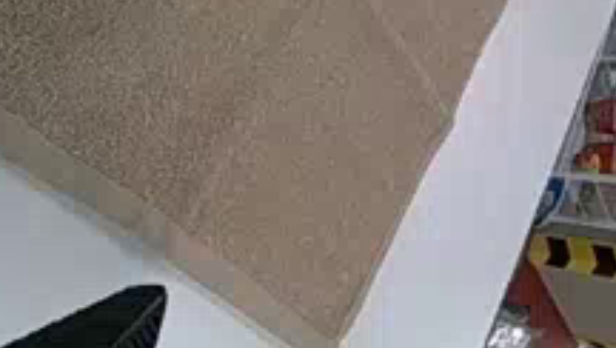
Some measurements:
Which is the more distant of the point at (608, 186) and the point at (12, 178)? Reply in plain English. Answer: Between the point at (608, 186) and the point at (12, 178), the more distant from the lens is the point at (608, 186).
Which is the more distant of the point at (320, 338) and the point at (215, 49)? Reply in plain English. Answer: Between the point at (320, 338) and the point at (215, 49), the more distant from the lens is the point at (320, 338).
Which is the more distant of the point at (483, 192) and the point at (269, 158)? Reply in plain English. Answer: Between the point at (483, 192) and the point at (269, 158), the more distant from the lens is the point at (483, 192).
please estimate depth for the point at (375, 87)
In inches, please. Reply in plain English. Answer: The range from the camera to the point at (375, 87) is 16.4 in.
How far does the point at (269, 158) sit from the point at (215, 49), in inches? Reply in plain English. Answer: The point at (269, 158) lies at a distance from the point at (215, 49) of about 2.7 in.
